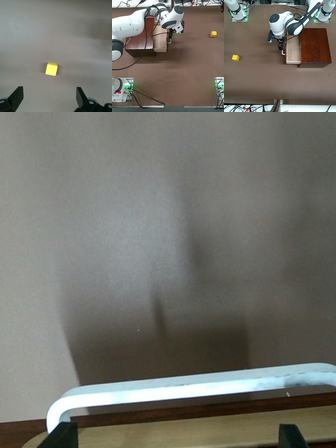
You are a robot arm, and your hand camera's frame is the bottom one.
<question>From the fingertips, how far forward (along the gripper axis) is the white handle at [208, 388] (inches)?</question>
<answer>0.5</answer>
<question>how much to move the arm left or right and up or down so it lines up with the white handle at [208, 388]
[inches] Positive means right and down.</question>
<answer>[0.6, -0.7]</answer>
